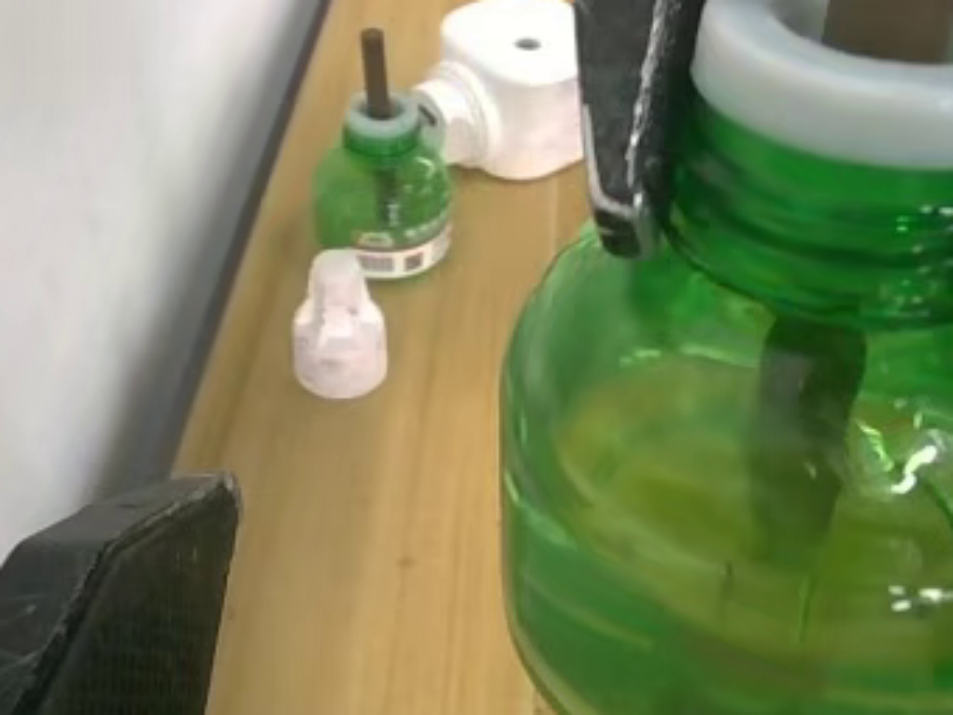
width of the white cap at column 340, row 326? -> 25 millimetres
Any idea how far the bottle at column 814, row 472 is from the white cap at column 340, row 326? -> 250 millimetres
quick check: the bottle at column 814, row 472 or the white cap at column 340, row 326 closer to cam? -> the bottle
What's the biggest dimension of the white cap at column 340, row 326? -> 42 millimetres
